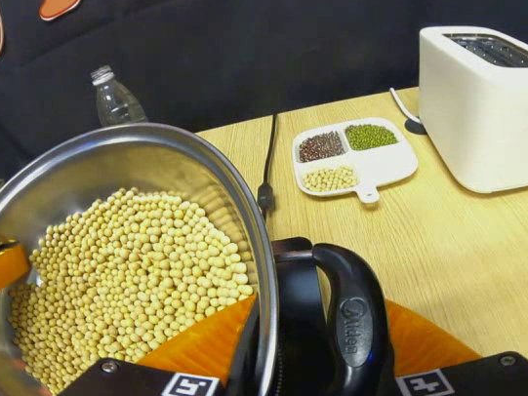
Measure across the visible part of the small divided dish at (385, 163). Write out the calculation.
Actual size ≈ 15.0 cm
Opposite edges: (294, 172), (414, 153)
Size in the image = √((414 - 294)² + (172 - 153)²) = 121 px
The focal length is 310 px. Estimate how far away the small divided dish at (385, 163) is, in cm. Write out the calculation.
Distance = focal length × actual size / size in the image = 310 × 15.0 / 121 = 38.4 cm
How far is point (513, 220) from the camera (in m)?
0.26
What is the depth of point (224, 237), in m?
0.19
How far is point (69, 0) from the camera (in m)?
0.40
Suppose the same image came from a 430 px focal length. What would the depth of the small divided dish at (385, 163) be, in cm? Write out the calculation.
Distance = focal length × actual size / size in the image = 430 × 15.0 / 121 = 53.3 cm
